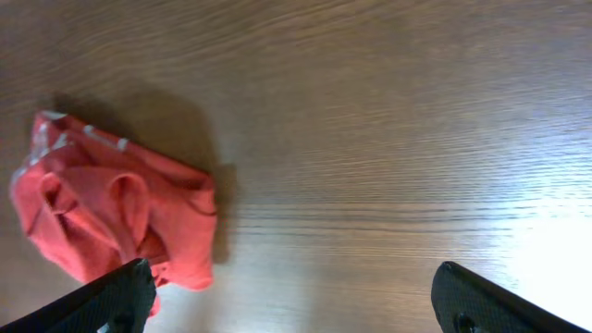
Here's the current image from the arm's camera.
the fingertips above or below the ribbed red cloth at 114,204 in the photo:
below
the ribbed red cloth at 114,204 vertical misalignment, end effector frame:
down: 76 millimeters
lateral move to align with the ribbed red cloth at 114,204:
left: 166 millimeters
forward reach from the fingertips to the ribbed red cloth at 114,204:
161 millimeters
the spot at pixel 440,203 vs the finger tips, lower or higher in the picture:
higher
